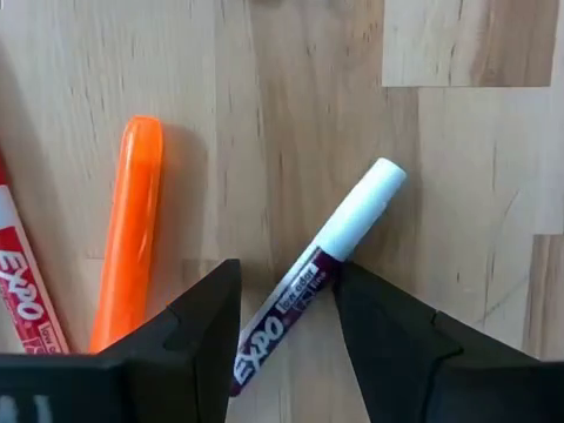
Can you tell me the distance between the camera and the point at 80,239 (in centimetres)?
10.6

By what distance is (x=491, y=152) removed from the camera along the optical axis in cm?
10.5

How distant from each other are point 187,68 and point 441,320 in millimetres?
86

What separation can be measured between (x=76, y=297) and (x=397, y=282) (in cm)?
9.3

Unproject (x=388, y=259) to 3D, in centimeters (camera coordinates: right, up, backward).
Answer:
(3.0, -1.3, -10.8)

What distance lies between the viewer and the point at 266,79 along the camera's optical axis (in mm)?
102

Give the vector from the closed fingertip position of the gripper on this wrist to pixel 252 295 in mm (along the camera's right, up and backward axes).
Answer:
(-13, -4, 1)

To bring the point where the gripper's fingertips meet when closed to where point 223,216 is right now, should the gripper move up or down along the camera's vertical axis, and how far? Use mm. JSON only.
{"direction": "up", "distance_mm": 19}

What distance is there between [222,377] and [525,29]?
0.370 feet

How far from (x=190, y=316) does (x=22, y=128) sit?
0.078 meters

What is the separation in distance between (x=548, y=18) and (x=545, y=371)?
0.319 ft

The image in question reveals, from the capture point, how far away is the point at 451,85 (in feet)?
0.336

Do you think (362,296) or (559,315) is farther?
(559,315)

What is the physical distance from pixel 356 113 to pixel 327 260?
4.0cm

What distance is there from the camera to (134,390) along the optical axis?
0.034 meters

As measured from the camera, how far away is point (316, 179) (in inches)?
4.14

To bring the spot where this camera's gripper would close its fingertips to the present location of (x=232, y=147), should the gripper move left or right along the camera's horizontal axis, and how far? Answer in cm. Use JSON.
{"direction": "left", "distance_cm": 1.8}

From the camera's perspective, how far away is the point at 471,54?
0.333 feet

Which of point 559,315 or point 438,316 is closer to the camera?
point 438,316

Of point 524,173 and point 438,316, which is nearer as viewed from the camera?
point 438,316

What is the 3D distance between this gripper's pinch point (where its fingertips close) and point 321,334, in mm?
17

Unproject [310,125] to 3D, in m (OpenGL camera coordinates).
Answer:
(0.008, 0.023, -0.103)

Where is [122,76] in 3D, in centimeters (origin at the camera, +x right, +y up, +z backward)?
(-4.3, 3.6, -10.1)

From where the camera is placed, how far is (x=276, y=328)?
102 millimetres

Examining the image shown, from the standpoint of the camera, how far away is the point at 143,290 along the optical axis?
0.340 feet
